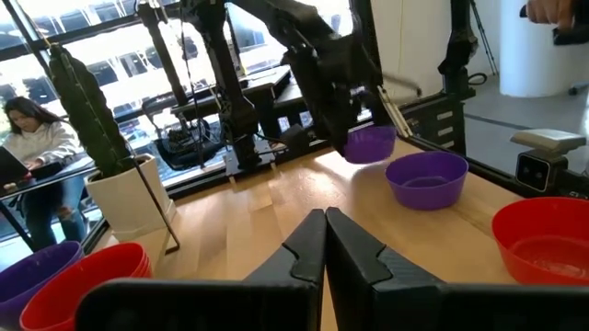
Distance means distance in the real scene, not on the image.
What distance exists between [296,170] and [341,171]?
4.79 inches

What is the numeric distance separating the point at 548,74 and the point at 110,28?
4279 mm

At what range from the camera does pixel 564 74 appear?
2752 mm

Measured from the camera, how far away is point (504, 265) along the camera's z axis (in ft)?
1.054

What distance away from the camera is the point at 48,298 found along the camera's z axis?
32.2cm

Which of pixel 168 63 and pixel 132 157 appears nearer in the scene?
pixel 132 157

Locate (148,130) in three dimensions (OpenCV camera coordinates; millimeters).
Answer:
(-1664, -431, 3319)

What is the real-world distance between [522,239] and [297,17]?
43.7 cm

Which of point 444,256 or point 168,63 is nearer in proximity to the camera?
point 444,256

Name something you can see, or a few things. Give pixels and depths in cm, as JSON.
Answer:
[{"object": "person", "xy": [32, 138], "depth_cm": 230.1}]

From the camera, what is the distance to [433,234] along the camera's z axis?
0.396m

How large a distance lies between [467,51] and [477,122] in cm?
243.5

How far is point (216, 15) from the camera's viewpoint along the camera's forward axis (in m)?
0.612

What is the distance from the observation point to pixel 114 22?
293.0 cm

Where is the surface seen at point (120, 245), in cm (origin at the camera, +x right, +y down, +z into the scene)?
(-22.1, 9.6, 36.9)

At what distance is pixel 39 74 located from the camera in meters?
2.865

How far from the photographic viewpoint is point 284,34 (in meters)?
0.483

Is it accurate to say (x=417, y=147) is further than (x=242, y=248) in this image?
Yes
